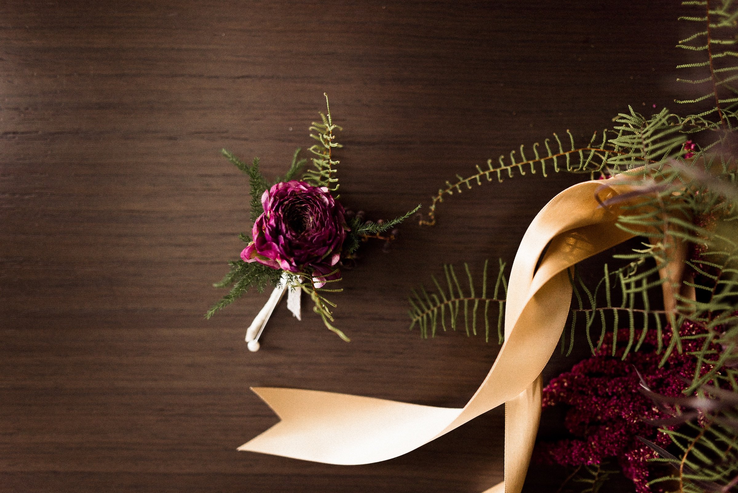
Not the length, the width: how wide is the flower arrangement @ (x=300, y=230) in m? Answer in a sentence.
The width of the flower arrangement @ (x=300, y=230) is 0.085 m.
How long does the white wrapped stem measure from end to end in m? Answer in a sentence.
The object referred to as the white wrapped stem is roughly 0.038 m long.
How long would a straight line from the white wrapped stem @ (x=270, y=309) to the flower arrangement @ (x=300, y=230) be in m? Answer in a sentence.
The white wrapped stem @ (x=270, y=309) and the flower arrangement @ (x=300, y=230) sit about 0.050 m from each other.
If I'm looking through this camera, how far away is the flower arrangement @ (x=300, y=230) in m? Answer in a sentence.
From the look of it, the flower arrangement @ (x=300, y=230) is 0.258 m from the camera.
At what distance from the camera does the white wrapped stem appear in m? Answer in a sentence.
The white wrapped stem is at a depth of 0.283 m.
